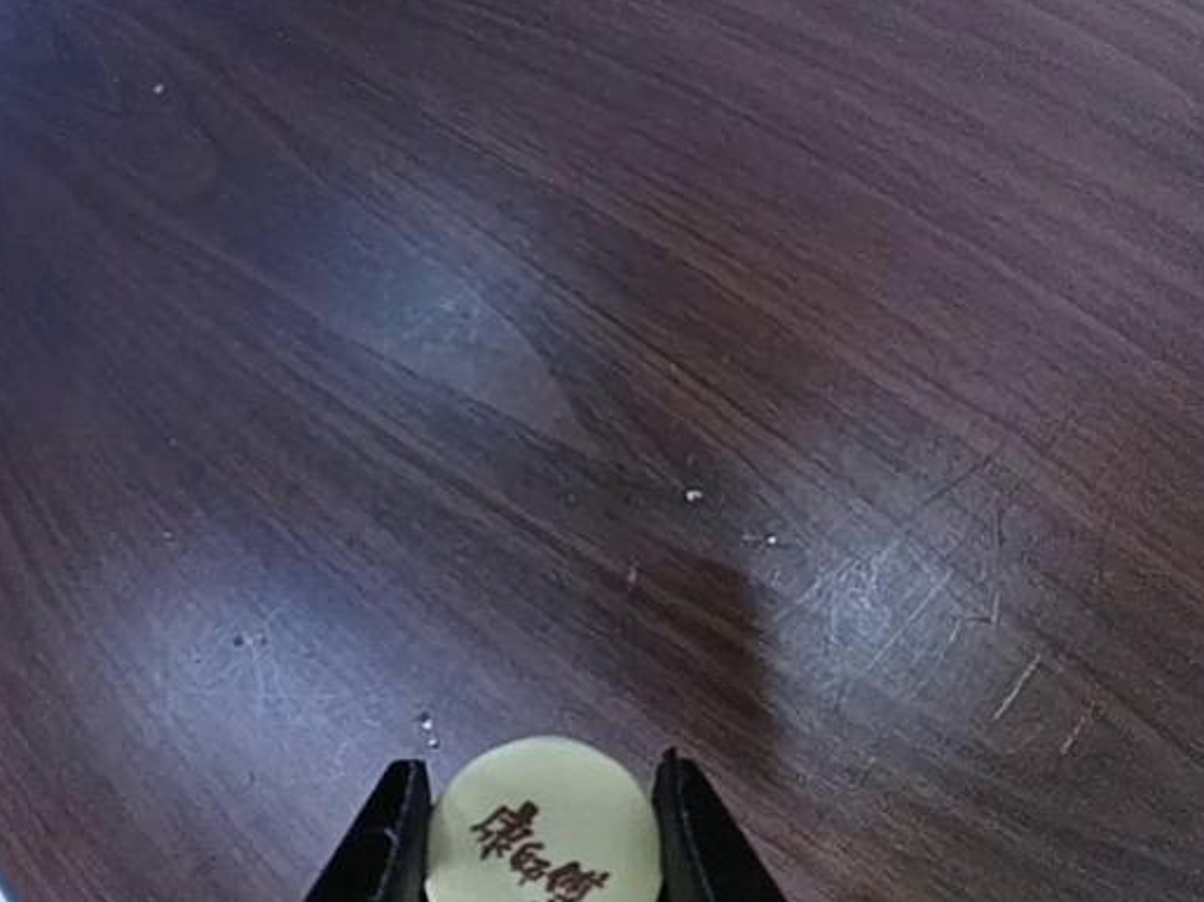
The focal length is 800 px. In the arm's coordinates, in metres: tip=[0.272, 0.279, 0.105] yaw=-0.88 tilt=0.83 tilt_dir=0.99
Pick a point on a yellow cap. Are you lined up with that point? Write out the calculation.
Yellow cap: at (544, 856)
Where the gripper would land if lowered straight down: (539, 802)
Gap right in the image ≈ 0.004 m
Gap up in the image ≈ -0.005 m
Image right, in the arm's axes = (cos(yaw), sin(yaw)) = (cos(-0.88), sin(-0.88)) = (0.637, -0.771)
Image up, in the arm's axes = (-sin(yaw), cos(yaw)) = (0.771, 0.637)
Move = gap right * image right + gap up * image up = 0.004 * (0.637, -0.771) + (-0.005) * (0.771, 0.637) = (-0.001, -0.006) m
New position = tip + move = (0.272, 0.279) + (-0.001, -0.006) = (0.271, 0.273) m
Distance to move = sqrt((-0.001)^2 + (-0.006)^2) = 0.006 m
Lined up (within 0.02 m)? 0.006 < 0.02, so yes
